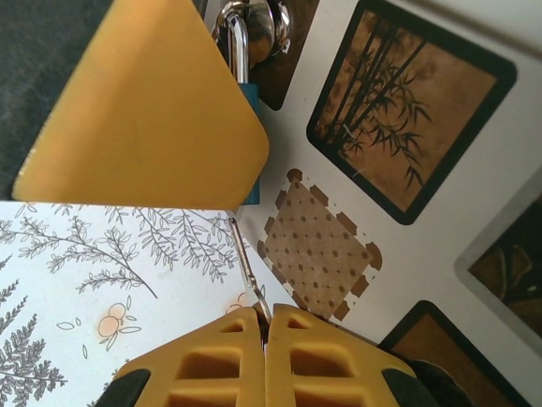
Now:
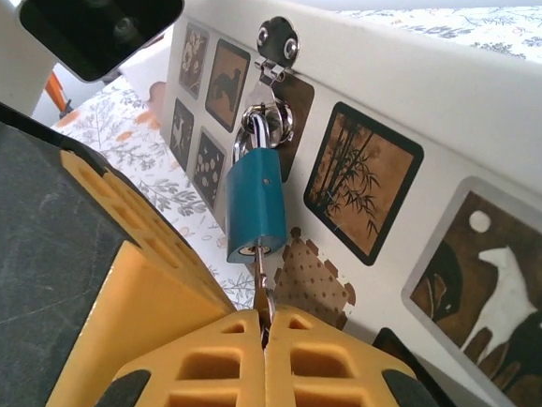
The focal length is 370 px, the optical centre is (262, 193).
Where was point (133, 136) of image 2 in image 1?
hidden
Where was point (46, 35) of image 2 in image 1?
moved
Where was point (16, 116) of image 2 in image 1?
out of view
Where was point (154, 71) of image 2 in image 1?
out of view
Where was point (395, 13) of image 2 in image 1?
out of view
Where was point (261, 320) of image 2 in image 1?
on the gripper
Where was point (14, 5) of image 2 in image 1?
out of view
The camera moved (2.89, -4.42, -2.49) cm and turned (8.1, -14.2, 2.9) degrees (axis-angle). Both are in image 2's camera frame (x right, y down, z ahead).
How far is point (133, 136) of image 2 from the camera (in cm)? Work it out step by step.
Match in image 1: hidden, so can't triangulate
Depth by eye ≈ 46.4 cm
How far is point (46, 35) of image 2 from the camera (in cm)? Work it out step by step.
Match in image 1: it moved, so can't triangulate
Depth by eye ≈ 10.0 cm
